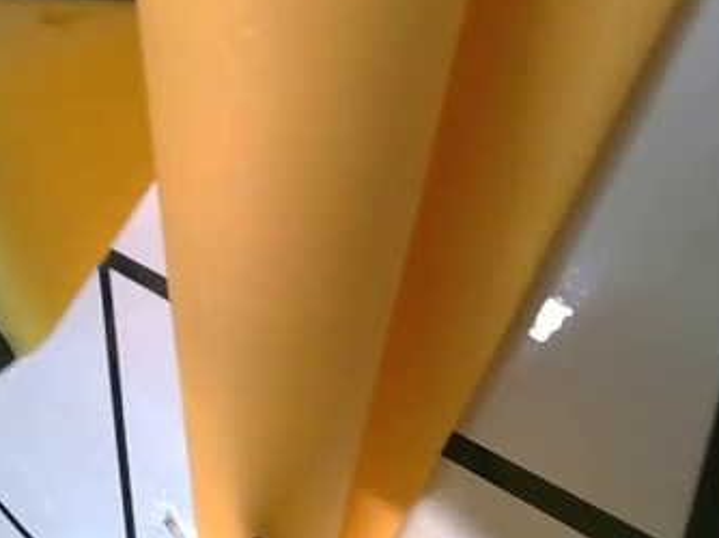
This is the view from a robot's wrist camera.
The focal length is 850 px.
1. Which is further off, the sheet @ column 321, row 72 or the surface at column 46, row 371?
the surface at column 46, row 371
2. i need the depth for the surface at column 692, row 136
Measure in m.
about 0.069 m
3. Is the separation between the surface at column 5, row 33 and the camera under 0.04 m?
no
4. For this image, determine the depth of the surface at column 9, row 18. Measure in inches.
about 3.4 in
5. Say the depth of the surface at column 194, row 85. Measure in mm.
about 66 mm
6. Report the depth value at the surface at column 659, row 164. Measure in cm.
about 7.2 cm
